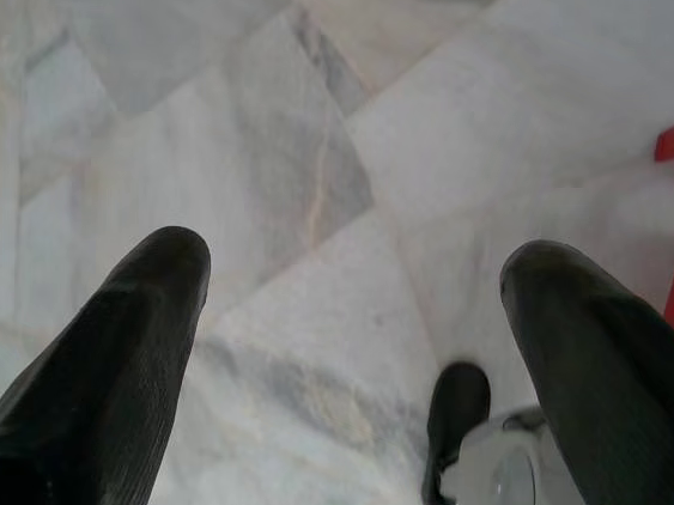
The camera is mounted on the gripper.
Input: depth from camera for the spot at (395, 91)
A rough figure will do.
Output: 0.70 meters
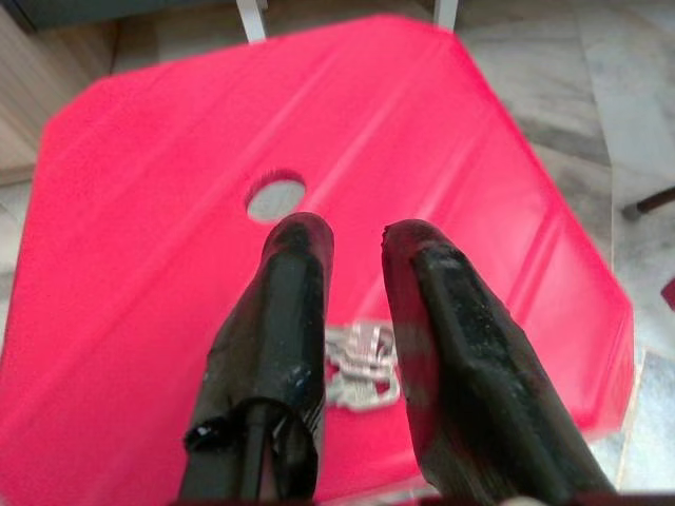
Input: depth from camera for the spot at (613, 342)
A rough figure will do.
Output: 0.16 meters
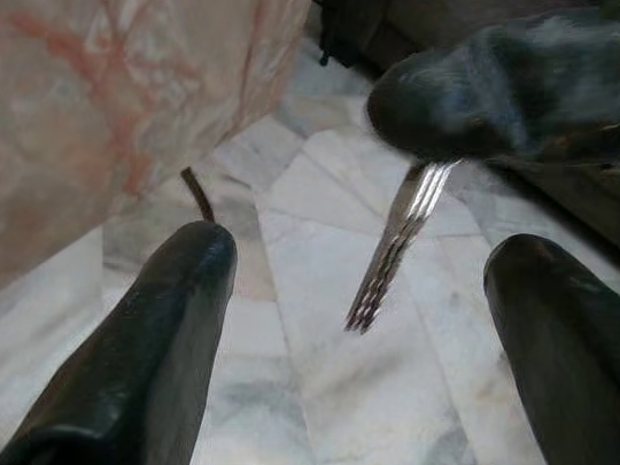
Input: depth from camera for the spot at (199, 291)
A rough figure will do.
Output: 0.08 meters
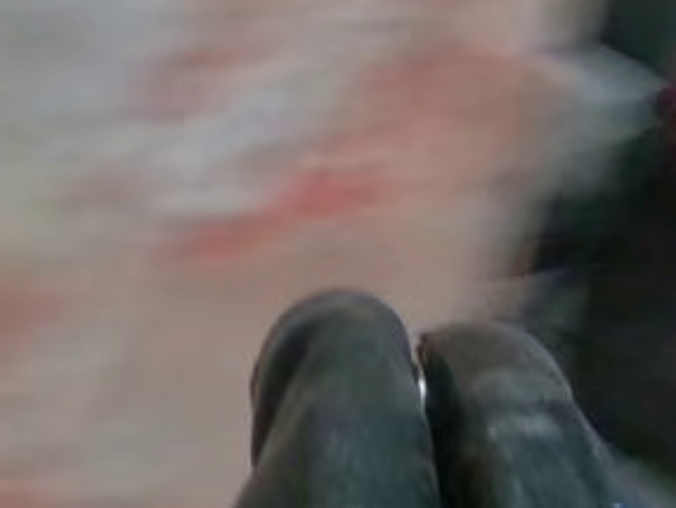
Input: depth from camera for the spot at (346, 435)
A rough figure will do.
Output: 0.07 meters
